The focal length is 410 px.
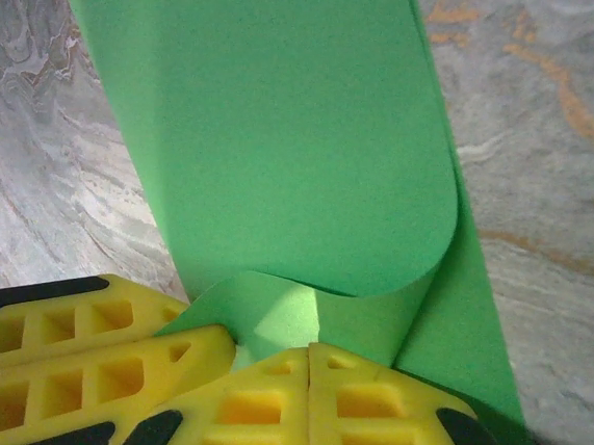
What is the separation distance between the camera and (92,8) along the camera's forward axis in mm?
119

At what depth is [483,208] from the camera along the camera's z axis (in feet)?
0.188

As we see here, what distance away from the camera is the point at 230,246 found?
0.347 feet

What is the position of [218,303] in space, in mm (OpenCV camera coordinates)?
(-21, 21, 108)

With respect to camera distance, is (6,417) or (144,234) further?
(144,234)

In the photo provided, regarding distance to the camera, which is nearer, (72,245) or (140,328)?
(140,328)

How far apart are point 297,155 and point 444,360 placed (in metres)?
0.046

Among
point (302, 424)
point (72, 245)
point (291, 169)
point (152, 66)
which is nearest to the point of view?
point (302, 424)

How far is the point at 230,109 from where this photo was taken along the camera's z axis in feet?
0.291

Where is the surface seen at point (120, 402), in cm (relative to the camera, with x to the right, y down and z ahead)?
(-3.9, 3.9, 9.0)

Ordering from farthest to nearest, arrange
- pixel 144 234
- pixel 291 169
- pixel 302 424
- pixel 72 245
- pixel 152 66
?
pixel 72 245 > pixel 144 234 > pixel 152 66 > pixel 291 169 > pixel 302 424

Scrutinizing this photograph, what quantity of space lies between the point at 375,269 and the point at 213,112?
0.167 feet

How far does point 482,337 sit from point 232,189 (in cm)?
6.2

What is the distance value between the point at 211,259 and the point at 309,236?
0.042 m

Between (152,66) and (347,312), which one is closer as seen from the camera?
(347,312)

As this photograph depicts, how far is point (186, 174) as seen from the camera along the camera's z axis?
11.0 centimetres

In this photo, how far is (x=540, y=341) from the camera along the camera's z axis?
0.189ft

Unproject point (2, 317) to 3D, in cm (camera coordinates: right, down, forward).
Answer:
(-7.5, 2.4, 10.5)

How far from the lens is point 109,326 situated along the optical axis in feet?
0.375

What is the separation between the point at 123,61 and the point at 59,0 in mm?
45

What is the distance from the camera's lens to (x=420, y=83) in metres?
0.057

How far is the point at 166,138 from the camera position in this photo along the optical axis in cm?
11.1

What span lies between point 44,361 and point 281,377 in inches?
2.37
